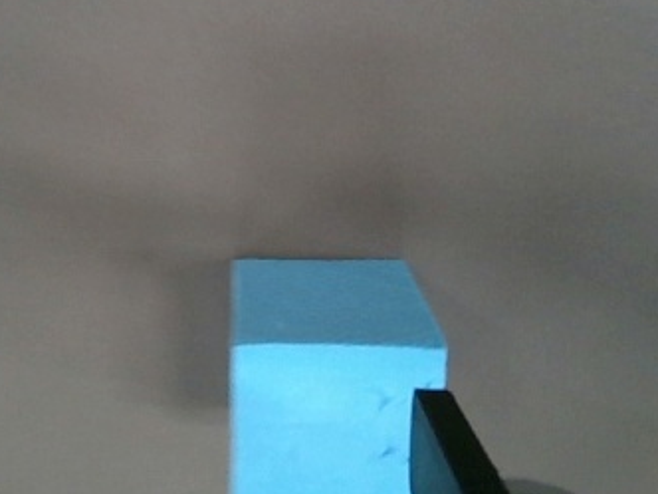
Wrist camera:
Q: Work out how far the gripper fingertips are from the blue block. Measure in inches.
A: approximately 2.1 in
